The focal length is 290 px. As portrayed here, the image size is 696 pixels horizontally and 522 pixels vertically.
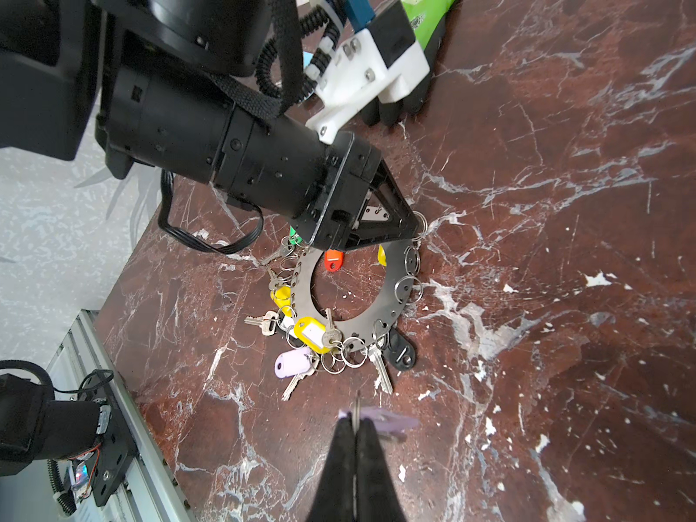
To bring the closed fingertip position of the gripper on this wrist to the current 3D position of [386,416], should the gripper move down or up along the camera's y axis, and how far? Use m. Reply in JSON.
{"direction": "down", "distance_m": 0.060}

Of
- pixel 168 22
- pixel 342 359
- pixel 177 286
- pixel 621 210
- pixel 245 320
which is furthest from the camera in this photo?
pixel 177 286

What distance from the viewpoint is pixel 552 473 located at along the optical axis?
0.164m

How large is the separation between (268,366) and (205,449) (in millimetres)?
107

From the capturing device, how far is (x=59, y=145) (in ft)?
0.398

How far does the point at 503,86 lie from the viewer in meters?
0.273

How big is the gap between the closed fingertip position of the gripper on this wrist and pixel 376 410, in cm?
14.8

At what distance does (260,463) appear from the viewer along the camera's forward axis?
0.266 metres

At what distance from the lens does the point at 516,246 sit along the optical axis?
0.713 ft

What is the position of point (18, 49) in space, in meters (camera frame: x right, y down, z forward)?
(-0.122, -0.074, 0.110)

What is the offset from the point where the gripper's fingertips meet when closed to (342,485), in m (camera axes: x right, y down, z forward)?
(-0.001, -0.004, -0.029)

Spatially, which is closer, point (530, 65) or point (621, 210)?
point (621, 210)

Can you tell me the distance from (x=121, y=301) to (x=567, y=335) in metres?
0.659

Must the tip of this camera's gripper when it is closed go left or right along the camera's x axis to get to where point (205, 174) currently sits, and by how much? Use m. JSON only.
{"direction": "left", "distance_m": 0.077}

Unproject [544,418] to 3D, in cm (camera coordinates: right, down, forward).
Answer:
(11.8, 8.9, 17.4)

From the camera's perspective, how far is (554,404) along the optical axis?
0.174 meters

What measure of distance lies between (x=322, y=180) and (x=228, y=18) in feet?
0.273

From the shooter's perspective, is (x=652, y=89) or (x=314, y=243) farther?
(x=652, y=89)

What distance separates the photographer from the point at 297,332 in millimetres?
273

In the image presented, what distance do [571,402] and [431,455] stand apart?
92 millimetres

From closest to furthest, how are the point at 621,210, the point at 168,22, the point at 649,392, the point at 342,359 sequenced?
1. the point at 168,22
2. the point at 649,392
3. the point at 621,210
4. the point at 342,359

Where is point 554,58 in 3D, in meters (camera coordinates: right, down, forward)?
(0.180, -0.165, 0.255)

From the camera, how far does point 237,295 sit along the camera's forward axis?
369 mm

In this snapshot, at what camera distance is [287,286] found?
12.51 inches

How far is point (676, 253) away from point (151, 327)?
57.6 centimetres

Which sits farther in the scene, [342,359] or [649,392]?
[342,359]

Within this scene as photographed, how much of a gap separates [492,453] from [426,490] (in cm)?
5.0
